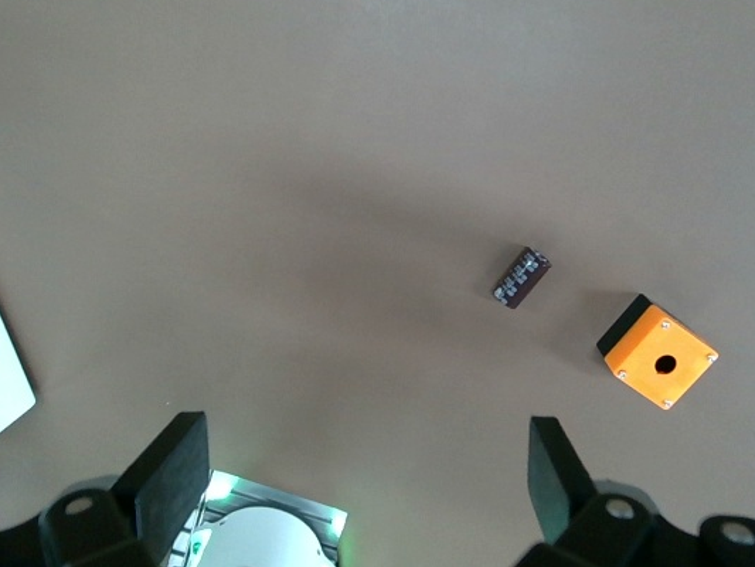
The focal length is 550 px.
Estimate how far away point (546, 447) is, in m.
0.130
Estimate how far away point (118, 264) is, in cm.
60.0
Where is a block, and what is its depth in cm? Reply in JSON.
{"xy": [650, 349], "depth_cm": 53.1}
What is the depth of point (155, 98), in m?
0.552
